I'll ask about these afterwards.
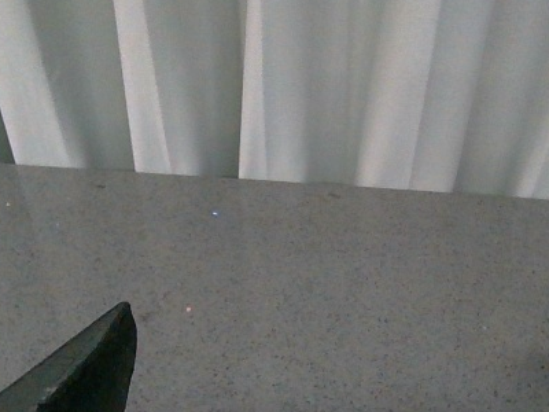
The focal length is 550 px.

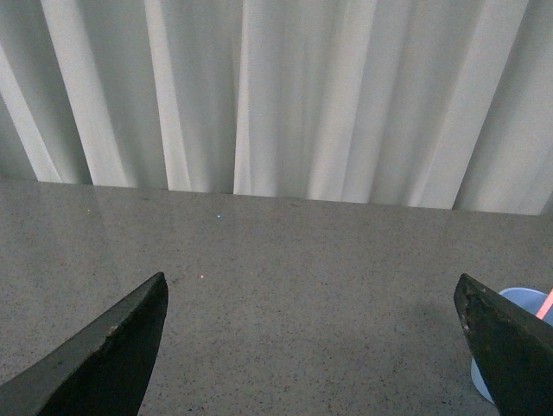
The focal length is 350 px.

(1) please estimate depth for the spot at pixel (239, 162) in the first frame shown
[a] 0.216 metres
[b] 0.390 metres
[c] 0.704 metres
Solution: [c]
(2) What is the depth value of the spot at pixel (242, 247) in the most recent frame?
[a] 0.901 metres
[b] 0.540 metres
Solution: [b]
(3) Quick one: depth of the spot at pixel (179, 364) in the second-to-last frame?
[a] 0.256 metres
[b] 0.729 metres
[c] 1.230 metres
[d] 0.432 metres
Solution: [d]
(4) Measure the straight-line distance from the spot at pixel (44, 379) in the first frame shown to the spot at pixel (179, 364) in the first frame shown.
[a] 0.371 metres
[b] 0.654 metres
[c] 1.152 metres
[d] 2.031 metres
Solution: [a]
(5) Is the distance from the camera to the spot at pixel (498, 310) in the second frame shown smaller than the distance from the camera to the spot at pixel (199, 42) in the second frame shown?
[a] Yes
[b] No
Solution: [a]
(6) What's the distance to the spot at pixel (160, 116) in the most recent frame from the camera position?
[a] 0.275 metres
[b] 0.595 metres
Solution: [b]
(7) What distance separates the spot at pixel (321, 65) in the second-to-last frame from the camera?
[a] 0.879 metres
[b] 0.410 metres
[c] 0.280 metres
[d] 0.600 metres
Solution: [d]
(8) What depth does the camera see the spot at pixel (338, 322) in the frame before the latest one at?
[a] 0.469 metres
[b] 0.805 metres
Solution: [a]
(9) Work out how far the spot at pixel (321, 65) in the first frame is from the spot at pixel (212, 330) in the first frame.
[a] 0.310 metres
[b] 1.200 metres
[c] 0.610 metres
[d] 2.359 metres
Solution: [a]
